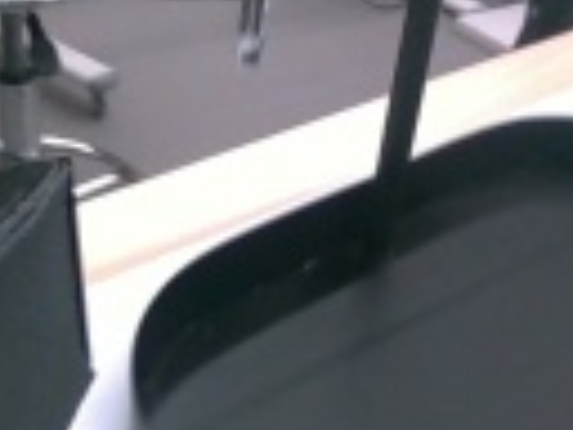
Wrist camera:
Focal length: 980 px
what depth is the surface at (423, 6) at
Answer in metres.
Looks like 0.340 metres.
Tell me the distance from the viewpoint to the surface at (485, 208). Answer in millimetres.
I'd say 428 millimetres.
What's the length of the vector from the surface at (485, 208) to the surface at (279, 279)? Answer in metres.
Around 0.112 metres, point to point.
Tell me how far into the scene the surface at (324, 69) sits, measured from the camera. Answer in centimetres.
About 197.9 centimetres.
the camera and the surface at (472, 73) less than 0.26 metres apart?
no
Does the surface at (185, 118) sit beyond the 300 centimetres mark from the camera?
no
